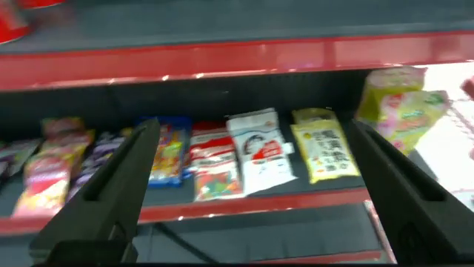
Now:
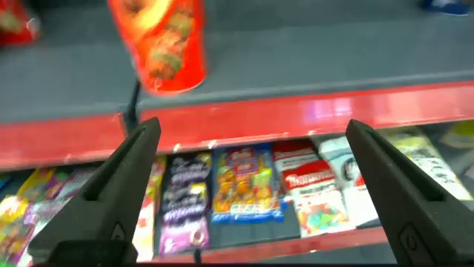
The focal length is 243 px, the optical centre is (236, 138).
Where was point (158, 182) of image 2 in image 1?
[81, 151]
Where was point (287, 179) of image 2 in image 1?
[192, 151]
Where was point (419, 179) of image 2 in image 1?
on the gripper
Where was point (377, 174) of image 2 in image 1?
on the gripper
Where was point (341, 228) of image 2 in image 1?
[232, 196]
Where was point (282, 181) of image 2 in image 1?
[189, 153]
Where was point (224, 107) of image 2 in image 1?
[18, 58]
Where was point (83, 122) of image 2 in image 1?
out of view
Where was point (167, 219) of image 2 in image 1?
[78, 182]
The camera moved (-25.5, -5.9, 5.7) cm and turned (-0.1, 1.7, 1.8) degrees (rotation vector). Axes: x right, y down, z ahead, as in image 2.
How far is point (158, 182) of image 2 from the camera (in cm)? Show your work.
Match in image 1: (81, 151)
Lens distortion: small
Corrected for the turn = (81, 151) rotated by (0.1, -1.7, -1.8) degrees = (71, 156)
Disparity in x = 71 - 158 = -87 px
Pixels from centre = 71 - 236 = -165 px
Depth = (focal length × move right - pixels from centre × move ahead) / disparity = (243 × (-25.5) - (-165) × 5.7) / (-87) = (-6196.5 - (-940.5)) / (-87) = -5256 / (-87) = 60.4 cm
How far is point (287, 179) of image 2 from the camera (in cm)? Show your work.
Match in image 1: (192, 151)
Lens distortion: small
Corrected for the turn = (192, 151) rotated by (0.1, -1.7, -1.8) degrees = (185, 152)
Disparity in x = 185 - 287 = -102 px
Pixels from centre = 185 - 236 = -51 px
Depth = (focal length × move right - pixels from centre × move ahead) / disparity = (243 × (-25.5) - (-51) × 5.7) / (-102) = (-6196.5 - (-290.7)) / (-102) = -5905.8 / (-102) = 57.9 cm
